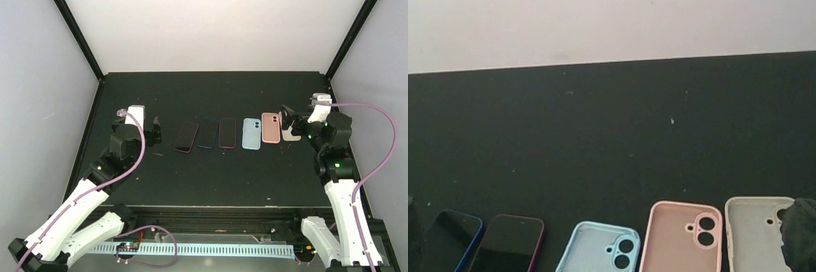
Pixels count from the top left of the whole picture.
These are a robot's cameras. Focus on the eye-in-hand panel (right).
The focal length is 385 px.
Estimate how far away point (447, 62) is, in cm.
75.2
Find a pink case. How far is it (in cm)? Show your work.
Pixel: (679, 263)
Edge pixels: (640, 260), (720, 264)
Apparent span = sqrt((720 - 640)^2 + (264 - 260)^2) = 80 px
Actual span ≈ 7.7 cm
Depth = focal length * actual span / apparent span = 385 * 7.7 / 80 = 37.1 cm
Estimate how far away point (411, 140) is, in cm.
62.3
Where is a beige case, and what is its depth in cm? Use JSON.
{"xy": [757, 263], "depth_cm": 36.1}
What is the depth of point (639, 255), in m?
0.395
